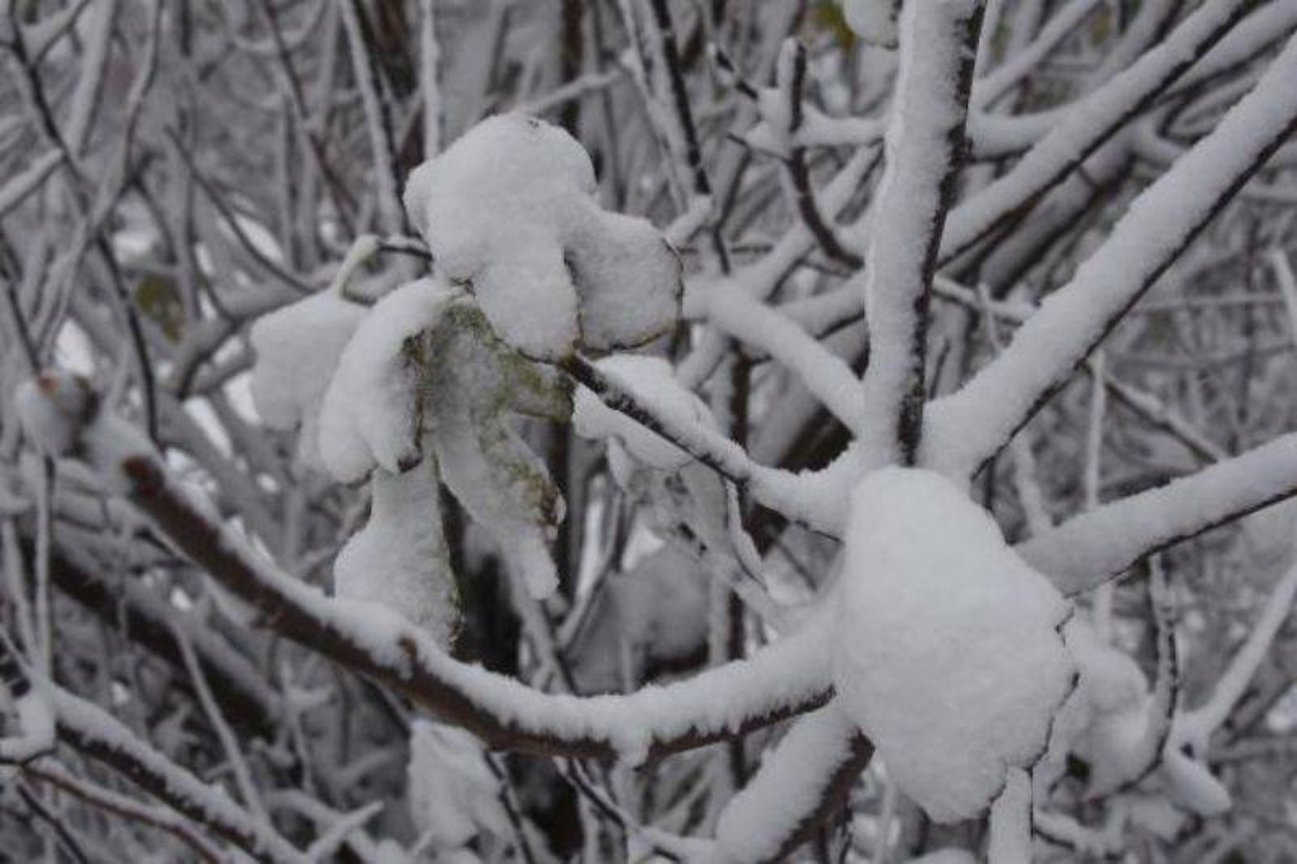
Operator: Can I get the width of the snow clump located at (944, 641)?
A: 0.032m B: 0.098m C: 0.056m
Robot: B
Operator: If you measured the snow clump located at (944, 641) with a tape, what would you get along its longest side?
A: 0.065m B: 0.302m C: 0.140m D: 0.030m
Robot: C
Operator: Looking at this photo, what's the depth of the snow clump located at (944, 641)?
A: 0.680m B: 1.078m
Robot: A
